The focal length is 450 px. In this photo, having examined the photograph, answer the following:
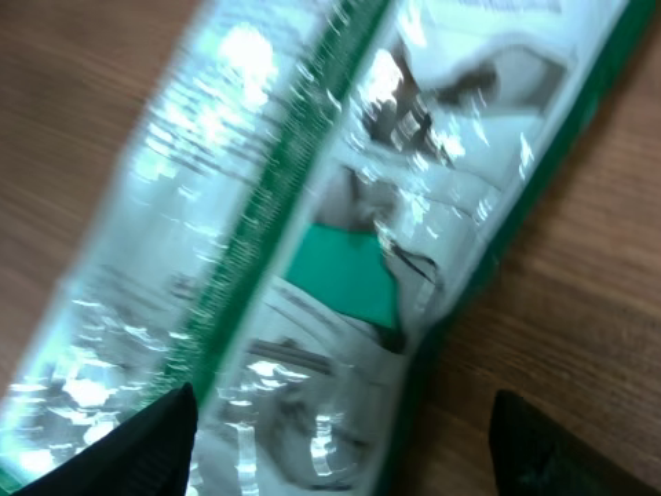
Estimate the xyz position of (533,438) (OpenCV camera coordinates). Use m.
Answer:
(0.034, 0.031, 0.072)

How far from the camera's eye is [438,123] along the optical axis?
11.8 cm

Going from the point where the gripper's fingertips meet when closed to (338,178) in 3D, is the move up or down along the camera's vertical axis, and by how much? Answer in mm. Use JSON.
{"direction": "up", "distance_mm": 55}

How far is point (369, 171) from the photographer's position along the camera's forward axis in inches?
4.94

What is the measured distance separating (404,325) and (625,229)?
6.1cm

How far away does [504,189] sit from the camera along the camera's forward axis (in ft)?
0.35

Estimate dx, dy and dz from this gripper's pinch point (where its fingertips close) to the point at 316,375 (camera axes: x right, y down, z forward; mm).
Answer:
(-6, 0, 25)

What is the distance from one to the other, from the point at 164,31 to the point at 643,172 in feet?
0.60

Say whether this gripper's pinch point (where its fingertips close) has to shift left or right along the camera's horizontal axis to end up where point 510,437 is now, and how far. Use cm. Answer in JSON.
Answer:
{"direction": "right", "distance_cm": 3.1}

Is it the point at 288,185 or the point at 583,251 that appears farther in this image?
the point at 288,185

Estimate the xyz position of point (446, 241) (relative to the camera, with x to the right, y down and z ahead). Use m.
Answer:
(0.029, -0.002, 0.109)

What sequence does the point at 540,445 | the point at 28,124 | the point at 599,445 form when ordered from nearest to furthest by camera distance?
the point at 540,445 → the point at 599,445 → the point at 28,124

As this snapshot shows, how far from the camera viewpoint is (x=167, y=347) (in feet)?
0.47

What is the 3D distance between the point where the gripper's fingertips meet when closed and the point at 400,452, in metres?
0.04

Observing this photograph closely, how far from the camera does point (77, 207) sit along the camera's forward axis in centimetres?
19.2

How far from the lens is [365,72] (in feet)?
0.43

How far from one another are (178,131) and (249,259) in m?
0.05

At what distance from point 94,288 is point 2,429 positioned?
0.200ft

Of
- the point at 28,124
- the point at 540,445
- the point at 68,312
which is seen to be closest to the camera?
the point at 540,445

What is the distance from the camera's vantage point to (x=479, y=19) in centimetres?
11.8

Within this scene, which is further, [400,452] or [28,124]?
[28,124]

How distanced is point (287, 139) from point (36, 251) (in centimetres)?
13.5

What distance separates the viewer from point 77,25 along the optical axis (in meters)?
0.21

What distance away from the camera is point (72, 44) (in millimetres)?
212

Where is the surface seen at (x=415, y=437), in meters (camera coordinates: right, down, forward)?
(0.023, 0.052, 0.122)

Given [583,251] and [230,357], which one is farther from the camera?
[230,357]

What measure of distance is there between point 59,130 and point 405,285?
0.597 feet
